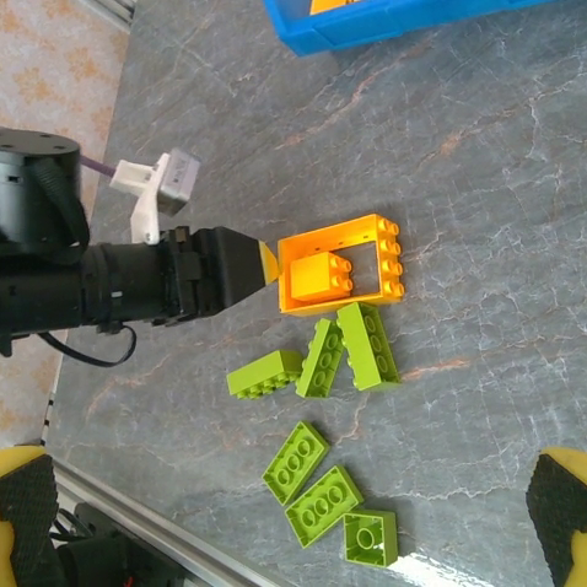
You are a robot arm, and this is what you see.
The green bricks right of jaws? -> yes
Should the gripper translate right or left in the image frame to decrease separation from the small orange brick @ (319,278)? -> right
